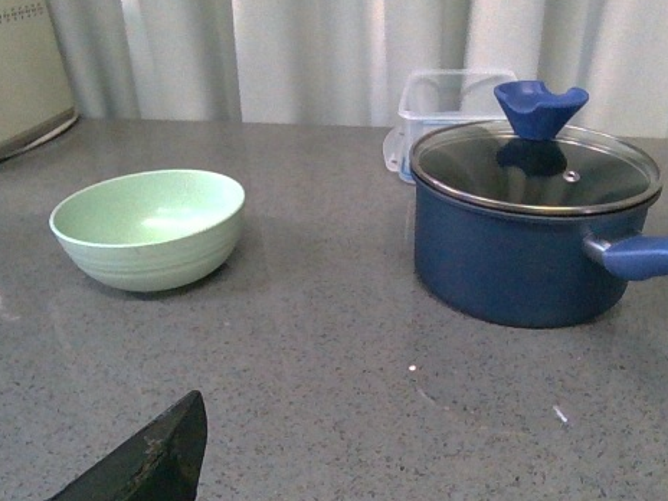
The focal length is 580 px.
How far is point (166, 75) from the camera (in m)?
0.76
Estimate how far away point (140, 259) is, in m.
0.37
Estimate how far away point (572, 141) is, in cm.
41.2
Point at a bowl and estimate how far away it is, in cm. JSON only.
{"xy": [147, 229], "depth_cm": 46.2}
